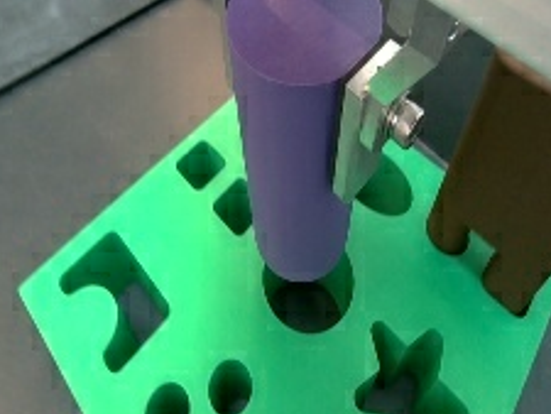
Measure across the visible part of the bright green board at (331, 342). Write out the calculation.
Physical size: about 26.5 cm
Edges: (44, 267), (520, 392)
Size in pixels = sqrt((520 - 44)^2 + (392 - 267)^2) = 492 px
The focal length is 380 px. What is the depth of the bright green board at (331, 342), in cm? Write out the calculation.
Distance from the camera = focal length * physical size / size in pixels = 380 * 26.5 / 492 = 20.5 cm
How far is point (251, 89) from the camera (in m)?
0.119
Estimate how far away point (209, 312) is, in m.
0.211
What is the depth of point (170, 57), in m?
0.393
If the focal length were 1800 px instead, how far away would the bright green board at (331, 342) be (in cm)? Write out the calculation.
Distance from the camera = focal length * physical size / size in pixels = 1800 * 26.5 / 492 = 97.0 cm
